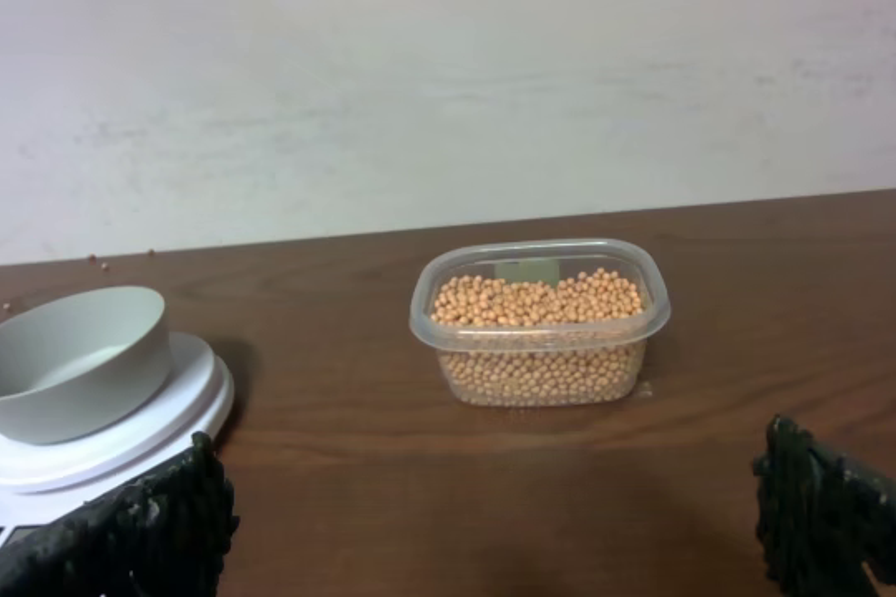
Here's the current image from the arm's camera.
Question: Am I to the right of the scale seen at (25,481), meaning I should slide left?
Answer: yes

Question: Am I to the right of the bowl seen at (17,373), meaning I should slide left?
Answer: yes

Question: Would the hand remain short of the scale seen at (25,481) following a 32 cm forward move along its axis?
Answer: no

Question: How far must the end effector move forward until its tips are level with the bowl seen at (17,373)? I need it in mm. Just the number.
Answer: 222

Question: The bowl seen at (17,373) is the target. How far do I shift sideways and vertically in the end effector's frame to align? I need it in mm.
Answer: 306 left; 121 down

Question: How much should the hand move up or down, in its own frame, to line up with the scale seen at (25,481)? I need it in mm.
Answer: 143 down

